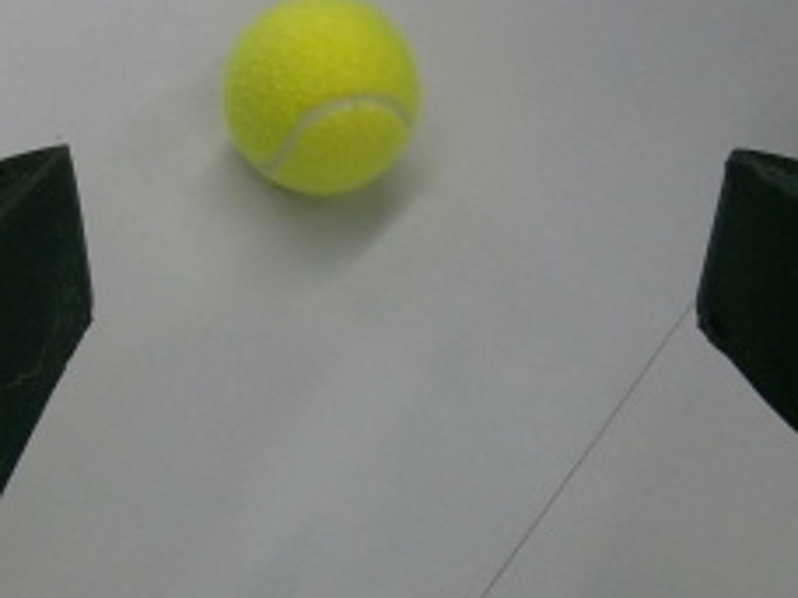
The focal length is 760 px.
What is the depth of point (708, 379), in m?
0.256
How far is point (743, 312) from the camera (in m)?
0.093
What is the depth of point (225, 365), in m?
0.233
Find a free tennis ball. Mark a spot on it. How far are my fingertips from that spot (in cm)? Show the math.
Where the fingertips would meet: at (379, 222), depth ≈ 10.8 cm
Free tennis ball: at (323, 96), depth ≈ 22.9 cm
Forward = object depth - fingertip depth = 22.9 - 10.8 = 12.1 cm
Right of the fingertips ≈ -1.1 cm
Down from the fingertips ≈ -4.3 cm
Distance = √(forward² + right² + down²) = √(12.1² + (-1.1)² + (-4.3)²) = 12.9 cm
